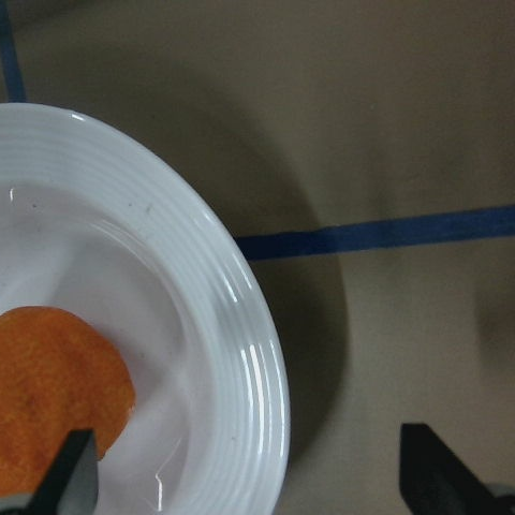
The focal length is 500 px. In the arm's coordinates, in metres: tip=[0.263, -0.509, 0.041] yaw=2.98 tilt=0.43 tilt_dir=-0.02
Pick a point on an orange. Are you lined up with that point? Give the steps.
Orange: at (38, 376)
Spot straight below the gripper: (259, 416)
Offset right in the image ~ -0.074 m
Offset up in the image ~ 0.014 m
Image right, in the arm's axes = (cos(yaw), sin(yaw)) = (cos(2.98), sin(2.98)) = (-0.987, 0.161)
Image up, in the arm's axes = (-sin(yaw), cos(yaw)) = (-0.161, -0.987)
Move = offset right * image right + offset up * image up = -0.074 * (-0.987, 0.161) + 0.014 * (-0.161, -0.987) = (0.071, -0.026) m
Goal = tip + move = (0.263, -0.509) + (0.071, -0.026) = (0.334, -0.535) m
Distance to move = sqrt(0.071**2 + (-0.026)**2) = 0.076 m
Lined up (within 0.02 m)? 0.076 >= 0.02, so no
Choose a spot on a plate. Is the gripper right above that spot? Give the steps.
Plate: at (18, 204)
Spot straight below the gripper: (259, 416)
Offset right in the image ~ -0.107 m
Offset up in the image ~ 0.073 m
Image right, in the arm's axes = (cos(yaw), sin(yaw)) = (cos(2.98), sin(2.98)) = (-0.987, 0.161)
Image up, in the arm's axes = (-sin(yaw), cos(yaw)) = (-0.161, -0.987)
Move = offset right * image right + offset up * image up = -0.107 * (-0.987, 0.161) + 0.073 * (-0.161, -0.987) = (0.094, -0.089) m
Goal = tip + move = (0.263, -0.509) + (0.094, -0.089) = (0.357, -0.598) m
Distance to move = sqrt(0.094**2 + (-0.089)**2) = 0.129 m
Lined up (within 0.02 m)? 0.129 >= 0.02, so no
